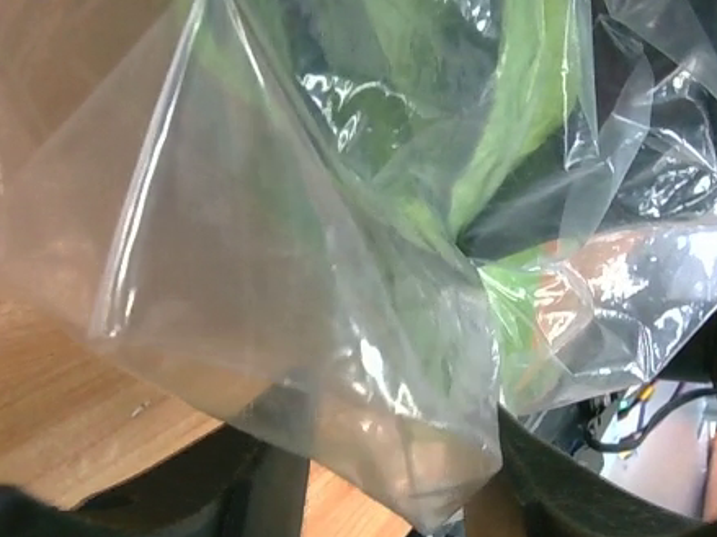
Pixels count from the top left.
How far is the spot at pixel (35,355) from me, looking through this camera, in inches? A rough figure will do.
roughly 6 inches
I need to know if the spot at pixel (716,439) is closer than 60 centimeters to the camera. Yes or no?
no
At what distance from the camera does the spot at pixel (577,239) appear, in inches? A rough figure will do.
roughly 6 inches
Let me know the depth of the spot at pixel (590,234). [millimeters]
roughly 156 millimeters
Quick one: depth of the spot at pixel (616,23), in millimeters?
roughly 141 millimeters
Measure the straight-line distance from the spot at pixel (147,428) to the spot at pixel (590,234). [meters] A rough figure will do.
roughly 0.13 meters
